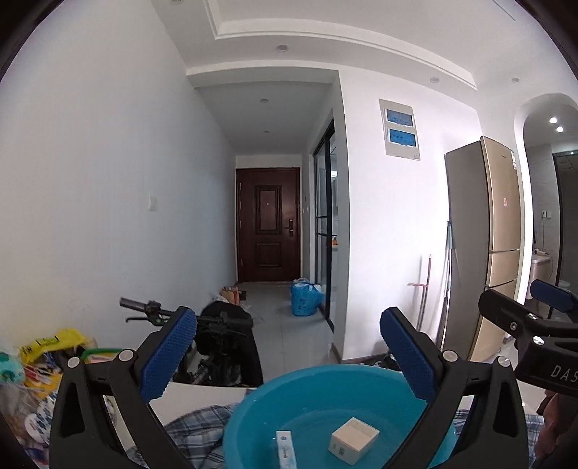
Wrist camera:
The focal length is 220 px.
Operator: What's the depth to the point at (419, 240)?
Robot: 1.51 m
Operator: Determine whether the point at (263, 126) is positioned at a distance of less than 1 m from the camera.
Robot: nope
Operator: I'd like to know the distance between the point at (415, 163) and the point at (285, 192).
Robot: 2.89 m
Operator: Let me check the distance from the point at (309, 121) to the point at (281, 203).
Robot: 1.83 m
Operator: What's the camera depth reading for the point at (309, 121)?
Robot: 2.55 m
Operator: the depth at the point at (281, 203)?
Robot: 4.14 m
